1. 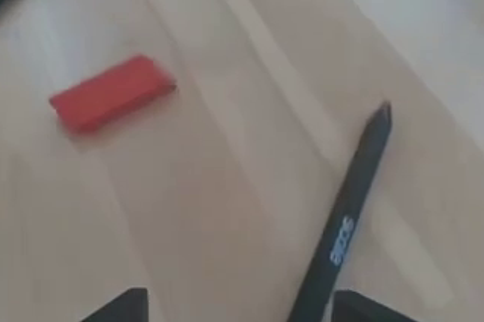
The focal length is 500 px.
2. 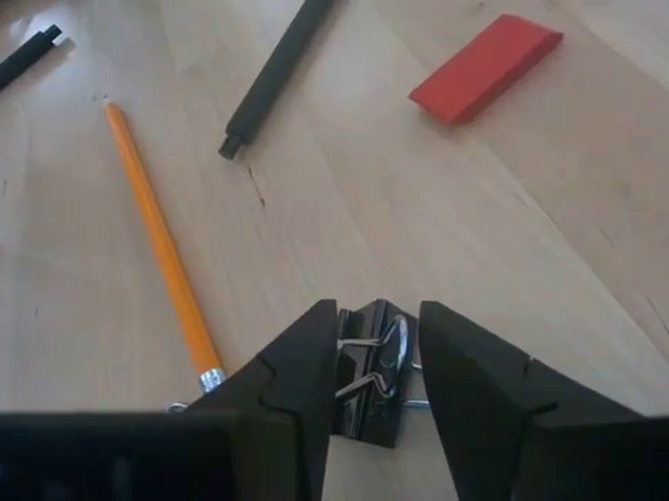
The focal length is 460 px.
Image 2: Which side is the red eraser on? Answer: right
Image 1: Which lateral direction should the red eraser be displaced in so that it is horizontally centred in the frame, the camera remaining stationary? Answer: right
